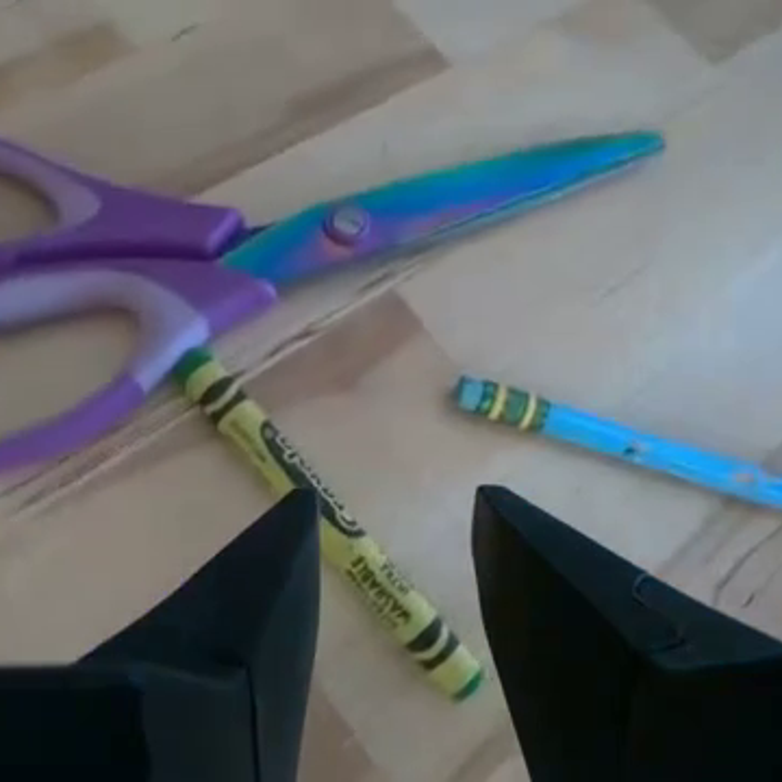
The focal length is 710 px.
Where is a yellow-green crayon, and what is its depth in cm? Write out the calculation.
Pixel: (398, 604)
Endpoints: (185, 358), (473, 692)
Span in pixels = √((473 - 185)² + (692 - 358)²) = 441 px
True span ≈ 8.9 cm
Depth = focal length · true span / span in pixels = 710 · 8.9 / 441 = 14.3 cm
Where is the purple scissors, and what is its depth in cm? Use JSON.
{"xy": [142, 253], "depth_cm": 15.6}
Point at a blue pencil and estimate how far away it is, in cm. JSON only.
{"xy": [733, 476], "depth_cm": 15.7}
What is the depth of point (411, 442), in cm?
15.8
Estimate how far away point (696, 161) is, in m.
0.20
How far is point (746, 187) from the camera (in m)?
0.20
